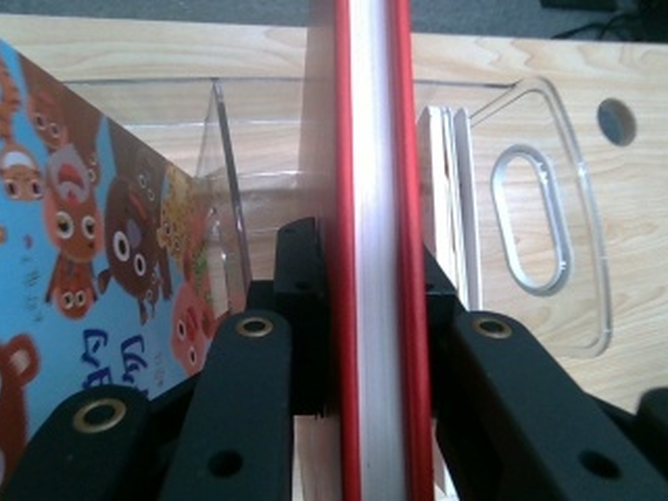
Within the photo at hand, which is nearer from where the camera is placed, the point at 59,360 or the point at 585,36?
the point at 59,360

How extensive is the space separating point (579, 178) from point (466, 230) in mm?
58

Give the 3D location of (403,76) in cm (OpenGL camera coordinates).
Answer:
(1.2, 3.0, -7.8)

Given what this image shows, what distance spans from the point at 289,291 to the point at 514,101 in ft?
0.709

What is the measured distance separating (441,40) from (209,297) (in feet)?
0.984

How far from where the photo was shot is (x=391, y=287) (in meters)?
0.072

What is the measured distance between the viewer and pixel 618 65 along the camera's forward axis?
18.75 inches

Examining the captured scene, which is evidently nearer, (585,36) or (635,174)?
(635,174)

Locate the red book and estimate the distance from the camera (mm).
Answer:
[372, 157], 76 mm

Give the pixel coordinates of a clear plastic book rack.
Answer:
(533,220)

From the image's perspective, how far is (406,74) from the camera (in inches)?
3.09

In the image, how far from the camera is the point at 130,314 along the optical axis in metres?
0.168

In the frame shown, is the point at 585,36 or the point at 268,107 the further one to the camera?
the point at 585,36

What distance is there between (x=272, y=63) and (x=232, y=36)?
0.116 feet

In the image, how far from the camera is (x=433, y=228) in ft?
0.702

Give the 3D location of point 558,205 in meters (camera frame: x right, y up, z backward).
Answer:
(0.109, 0.022, -0.230)

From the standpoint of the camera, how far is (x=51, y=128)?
0.134m

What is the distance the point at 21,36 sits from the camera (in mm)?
282

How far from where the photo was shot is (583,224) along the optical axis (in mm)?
221
